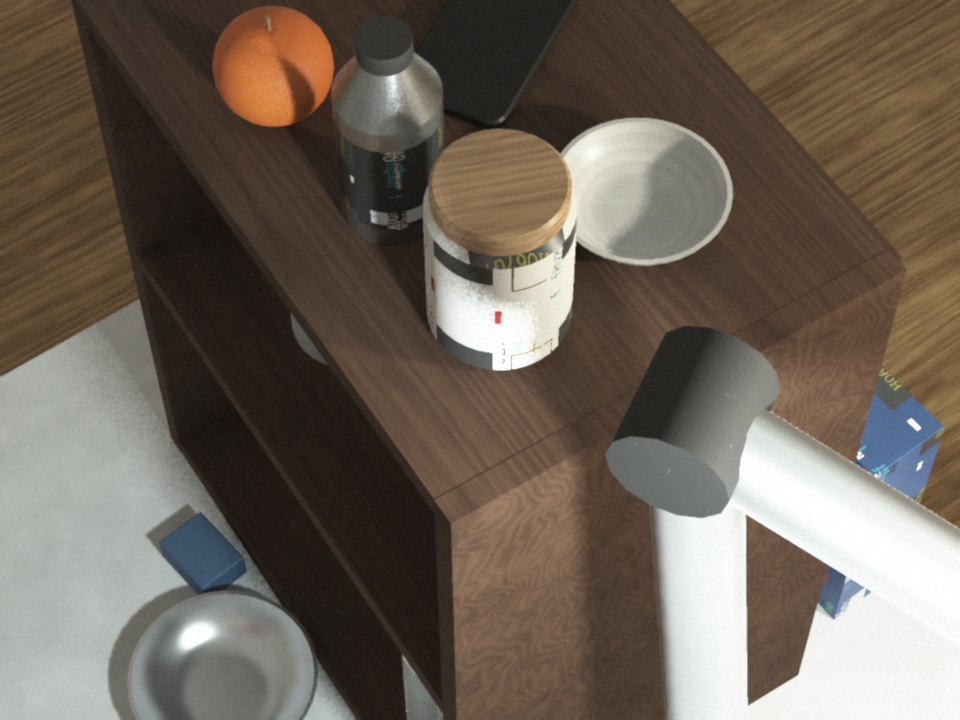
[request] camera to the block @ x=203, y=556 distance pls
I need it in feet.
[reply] That's 5.7ft.
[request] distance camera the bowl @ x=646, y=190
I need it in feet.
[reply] About 4.2ft from the camera.
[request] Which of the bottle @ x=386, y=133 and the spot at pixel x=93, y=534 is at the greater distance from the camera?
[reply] The more distant is the spot at pixel x=93, y=534.
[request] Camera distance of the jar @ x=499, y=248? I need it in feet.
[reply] I'd estimate 3.7ft.
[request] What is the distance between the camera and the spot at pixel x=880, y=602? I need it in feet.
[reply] Roughly 5.7ft.
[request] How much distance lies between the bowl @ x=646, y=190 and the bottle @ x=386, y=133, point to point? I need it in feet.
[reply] The distance is about 0.6ft.
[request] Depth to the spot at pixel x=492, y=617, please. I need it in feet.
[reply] It's 4.3ft away.
